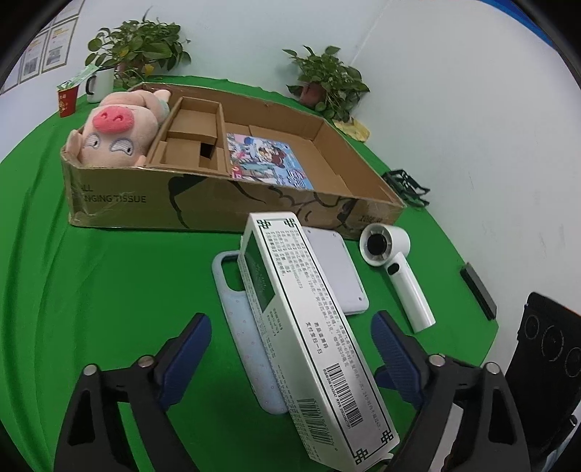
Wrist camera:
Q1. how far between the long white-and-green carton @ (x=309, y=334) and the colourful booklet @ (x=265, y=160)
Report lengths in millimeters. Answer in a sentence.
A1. A string stretched from the long white-and-green carton @ (x=309, y=334) to the colourful booklet @ (x=265, y=160) would measure 248 mm.

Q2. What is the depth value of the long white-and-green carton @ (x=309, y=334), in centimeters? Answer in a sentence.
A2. In this image, the depth of the long white-and-green carton @ (x=309, y=334) is roughly 11.8 cm.

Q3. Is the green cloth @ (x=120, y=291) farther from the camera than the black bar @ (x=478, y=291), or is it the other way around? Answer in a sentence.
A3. Of the green cloth @ (x=120, y=291) and the black bar @ (x=478, y=291), the one with the larger depth is the black bar.

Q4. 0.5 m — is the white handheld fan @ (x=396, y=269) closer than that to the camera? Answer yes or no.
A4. yes

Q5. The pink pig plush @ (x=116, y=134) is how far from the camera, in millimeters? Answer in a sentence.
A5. The pink pig plush @ (x=116, y=134) sits 133 mm from the camera.

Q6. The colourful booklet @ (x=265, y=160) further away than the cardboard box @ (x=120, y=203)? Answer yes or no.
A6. yes

